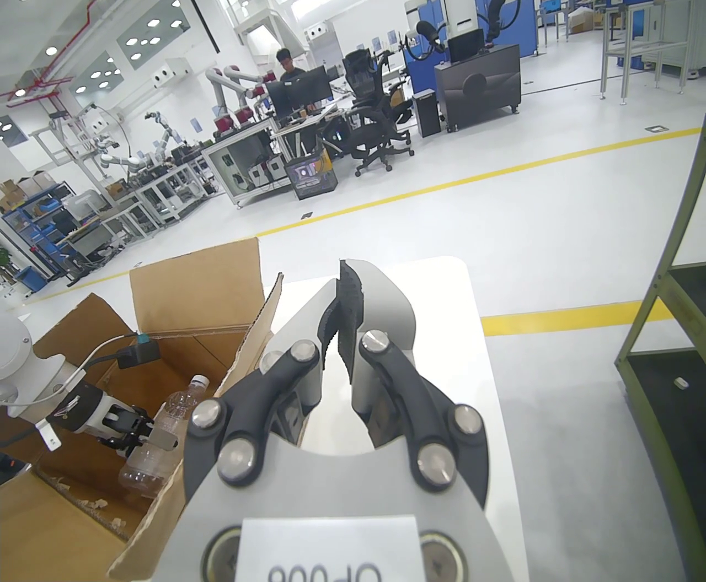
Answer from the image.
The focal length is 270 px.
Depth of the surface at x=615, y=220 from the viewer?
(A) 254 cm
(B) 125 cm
(B)
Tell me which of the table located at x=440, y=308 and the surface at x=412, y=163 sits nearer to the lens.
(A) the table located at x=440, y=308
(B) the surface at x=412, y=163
(A)
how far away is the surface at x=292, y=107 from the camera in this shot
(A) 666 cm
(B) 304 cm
(B)
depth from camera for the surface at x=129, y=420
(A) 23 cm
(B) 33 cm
(B)
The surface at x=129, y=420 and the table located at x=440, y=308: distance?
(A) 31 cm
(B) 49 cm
(B)
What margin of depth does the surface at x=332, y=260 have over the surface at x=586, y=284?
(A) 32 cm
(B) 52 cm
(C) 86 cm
(C)
